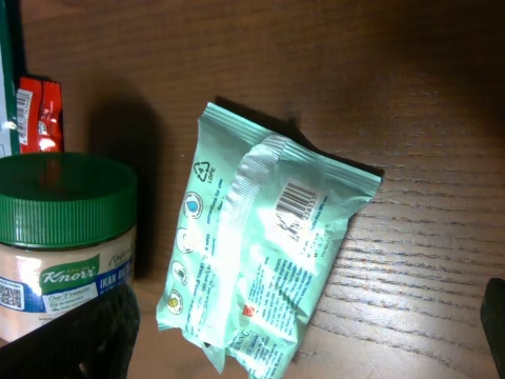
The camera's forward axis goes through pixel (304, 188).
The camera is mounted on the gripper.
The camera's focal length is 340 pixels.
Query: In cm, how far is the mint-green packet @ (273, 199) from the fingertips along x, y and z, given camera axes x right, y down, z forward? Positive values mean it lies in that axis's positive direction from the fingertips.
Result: (-1.3, -3.0, 4.8)
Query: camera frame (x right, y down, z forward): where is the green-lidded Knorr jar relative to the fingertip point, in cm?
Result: (-10.7, -3.0, 5.2)
